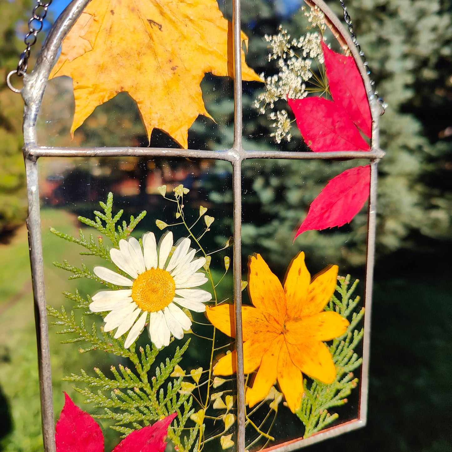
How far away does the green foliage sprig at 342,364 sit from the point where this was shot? About 28 centimetres
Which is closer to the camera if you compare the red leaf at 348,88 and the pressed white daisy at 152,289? The pressed white daisy
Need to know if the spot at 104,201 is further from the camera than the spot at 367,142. No
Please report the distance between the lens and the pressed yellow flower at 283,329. About 26 centimetres
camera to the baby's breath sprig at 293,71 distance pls About 25 centimetres
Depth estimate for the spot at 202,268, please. About 24 centimetres
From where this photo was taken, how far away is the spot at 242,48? About 23 centimetres
